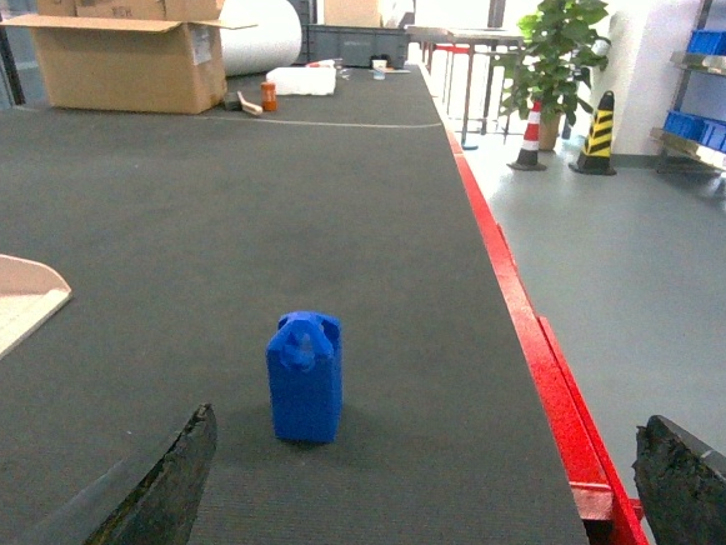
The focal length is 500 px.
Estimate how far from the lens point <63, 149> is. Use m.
1.109 m.
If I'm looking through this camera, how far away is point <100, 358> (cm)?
46.1 cm.
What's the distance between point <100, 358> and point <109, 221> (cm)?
36.2 cm.
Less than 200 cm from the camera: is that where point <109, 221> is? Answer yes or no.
Yes.
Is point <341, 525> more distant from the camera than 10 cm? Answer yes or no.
Yes.
